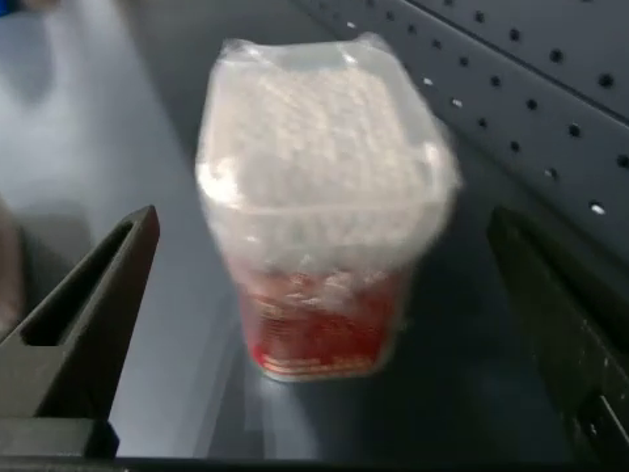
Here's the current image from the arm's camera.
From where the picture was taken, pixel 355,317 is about 12.2 centimeters away.
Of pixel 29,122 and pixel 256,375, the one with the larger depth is pixel 29,122.
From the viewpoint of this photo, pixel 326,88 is 12.1 centimeters away.
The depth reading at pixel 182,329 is 16.4 centimeters.
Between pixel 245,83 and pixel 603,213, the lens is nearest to pixel 245,83.
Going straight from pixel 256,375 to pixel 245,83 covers 9.9 centimeters.
